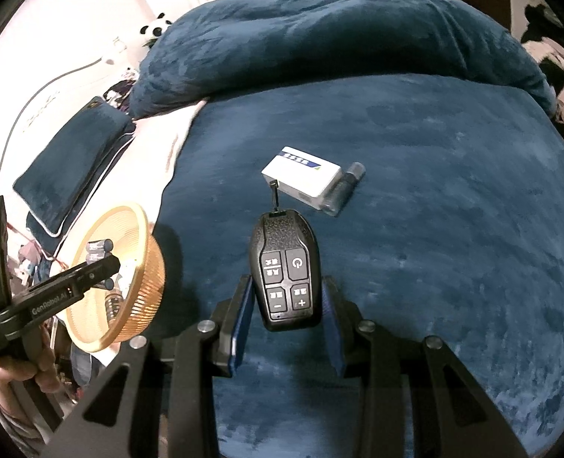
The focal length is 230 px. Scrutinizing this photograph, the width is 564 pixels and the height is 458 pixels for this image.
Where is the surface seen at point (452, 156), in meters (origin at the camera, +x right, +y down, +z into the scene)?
(0.281, -0.119, 0.289)

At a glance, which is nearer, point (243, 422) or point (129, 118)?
point (243, 422)

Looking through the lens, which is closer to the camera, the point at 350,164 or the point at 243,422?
the point at 243,422

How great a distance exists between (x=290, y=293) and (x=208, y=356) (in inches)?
1.96

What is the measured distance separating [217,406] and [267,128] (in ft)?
1.713

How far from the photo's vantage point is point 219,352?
0.069m

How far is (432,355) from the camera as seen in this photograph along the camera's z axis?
5.6cm

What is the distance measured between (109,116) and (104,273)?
0.977 meters

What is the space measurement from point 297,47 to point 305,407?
27.08 inches

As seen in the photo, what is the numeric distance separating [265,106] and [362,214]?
40.8cm

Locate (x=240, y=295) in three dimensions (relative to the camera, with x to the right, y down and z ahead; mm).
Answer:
(-19, 30, 100)

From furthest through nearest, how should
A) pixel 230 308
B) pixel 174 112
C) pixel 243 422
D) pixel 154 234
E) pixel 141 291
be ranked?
1. pixel 174 112
2. pixel 154 234
3. pixel 141 291
4. pixel 243 422
5. pixel 230 308

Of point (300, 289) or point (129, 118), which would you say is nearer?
point (300, 289)

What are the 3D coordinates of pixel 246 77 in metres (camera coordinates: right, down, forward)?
(-0.102, -0.435, 0.551)

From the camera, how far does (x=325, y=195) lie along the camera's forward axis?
1.025 ft

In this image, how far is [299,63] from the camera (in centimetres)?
48.3

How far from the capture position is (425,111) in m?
0.356

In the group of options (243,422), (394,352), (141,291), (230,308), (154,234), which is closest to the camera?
(394,352)

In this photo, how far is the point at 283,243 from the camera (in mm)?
111

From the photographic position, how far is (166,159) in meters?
0.568

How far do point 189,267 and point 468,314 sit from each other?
1.316 ft

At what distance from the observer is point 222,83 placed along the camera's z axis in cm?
58.0

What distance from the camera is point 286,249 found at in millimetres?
110
